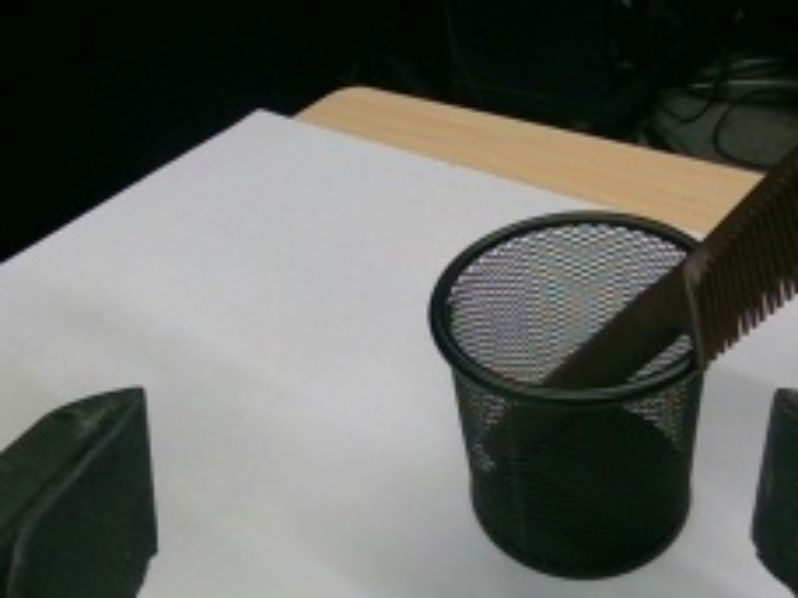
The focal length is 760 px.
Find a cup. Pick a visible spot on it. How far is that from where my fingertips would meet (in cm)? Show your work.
Where the fingertips would meet: pixel (447, 424), depth ≈ 11.2 cm
Cup: pixel (575, 452), depth ≈ 22.4 cm
Ahead = object depth - fingertip depth = 22.4 - 11.2 = 11.2 cm
Right of the fingertips ≈ 4.7 cm
Down from the fingertips ≈ 1.5 cm
Total distance = √(ahead² + right² + down²) = √(11.2² + 4.7² + 1.5²) = 12.2 cm
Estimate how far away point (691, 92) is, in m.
1.820
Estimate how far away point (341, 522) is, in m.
0.309
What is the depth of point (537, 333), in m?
0.276
